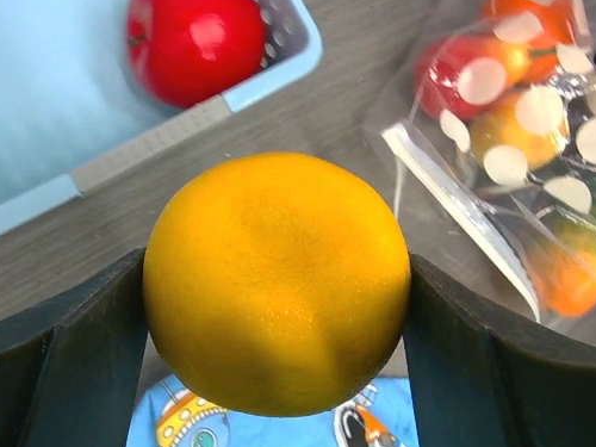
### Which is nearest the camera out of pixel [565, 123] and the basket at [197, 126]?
the basket at [197, 126]

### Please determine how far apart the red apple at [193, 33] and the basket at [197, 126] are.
about 2.1 in

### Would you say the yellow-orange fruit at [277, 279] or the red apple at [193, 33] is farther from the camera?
the red apple

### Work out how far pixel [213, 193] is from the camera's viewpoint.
about 4.7 in

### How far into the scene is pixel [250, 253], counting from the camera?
about 4.4 in

